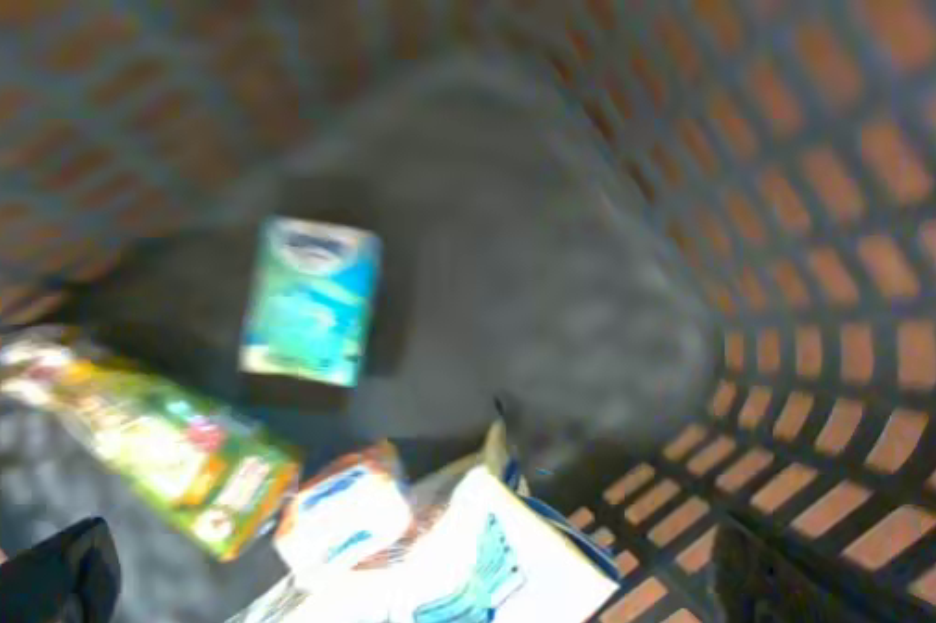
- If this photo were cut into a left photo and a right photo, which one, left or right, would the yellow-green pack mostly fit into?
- Left.
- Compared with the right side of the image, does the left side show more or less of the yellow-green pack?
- More.
